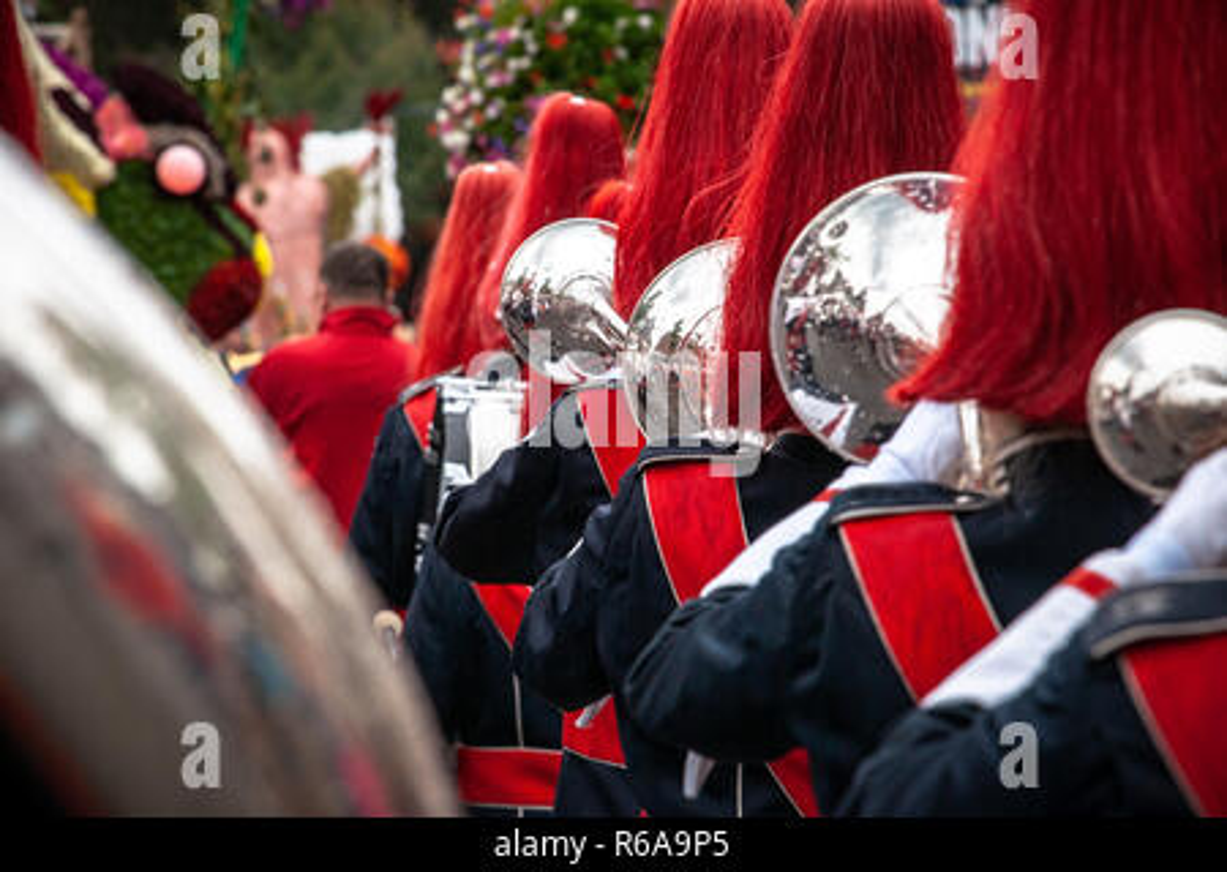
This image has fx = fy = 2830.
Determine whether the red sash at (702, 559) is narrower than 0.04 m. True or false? False.
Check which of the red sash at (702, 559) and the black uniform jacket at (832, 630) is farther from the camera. red sash
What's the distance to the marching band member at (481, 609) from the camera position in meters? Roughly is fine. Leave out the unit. 4.7
